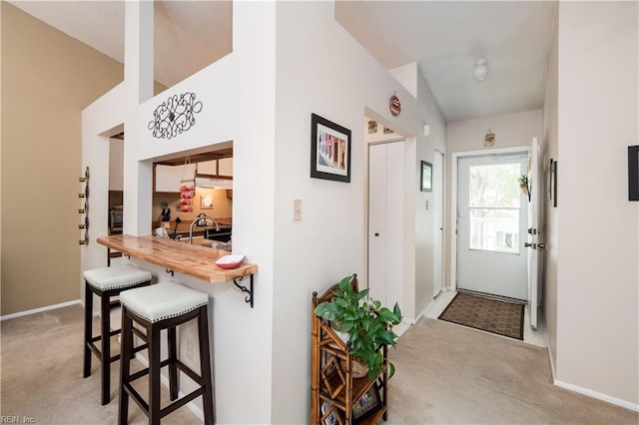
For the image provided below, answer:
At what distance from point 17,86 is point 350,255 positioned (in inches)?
164

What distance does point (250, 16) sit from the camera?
149 centimetres

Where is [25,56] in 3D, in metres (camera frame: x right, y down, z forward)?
(-3.33, -1.77, 3.21)

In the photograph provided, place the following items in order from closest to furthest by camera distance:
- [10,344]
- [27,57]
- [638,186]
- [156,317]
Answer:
1. [156,317]
2. [638,186]
3. [10,344]
4. [27,57]

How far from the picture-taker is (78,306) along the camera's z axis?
11.7 feet

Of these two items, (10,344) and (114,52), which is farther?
(114,52)

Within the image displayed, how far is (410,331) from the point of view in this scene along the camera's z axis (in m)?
2.91

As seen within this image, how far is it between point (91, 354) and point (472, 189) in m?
4.78

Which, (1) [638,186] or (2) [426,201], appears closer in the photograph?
(1) [638,186]

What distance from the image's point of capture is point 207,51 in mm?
3275

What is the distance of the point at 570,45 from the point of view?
6.38ft

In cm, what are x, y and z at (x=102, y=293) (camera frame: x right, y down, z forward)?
(-149, 56, 195)

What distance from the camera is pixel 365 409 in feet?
5.34

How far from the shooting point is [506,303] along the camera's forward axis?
12.5 feet

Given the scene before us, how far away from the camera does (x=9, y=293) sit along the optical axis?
3.20 meters

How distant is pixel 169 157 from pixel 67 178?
2.37m

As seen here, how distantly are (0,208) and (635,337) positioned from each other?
573 centimetres

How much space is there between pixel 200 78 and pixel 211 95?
0.62 feet

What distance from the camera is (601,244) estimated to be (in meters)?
1.86

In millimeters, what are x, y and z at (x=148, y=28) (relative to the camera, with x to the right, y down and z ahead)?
(-1524, -1639, 2525)

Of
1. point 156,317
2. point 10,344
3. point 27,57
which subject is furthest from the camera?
point 27,57

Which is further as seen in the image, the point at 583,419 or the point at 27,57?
the point at 27,57

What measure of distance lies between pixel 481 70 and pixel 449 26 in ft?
1.94
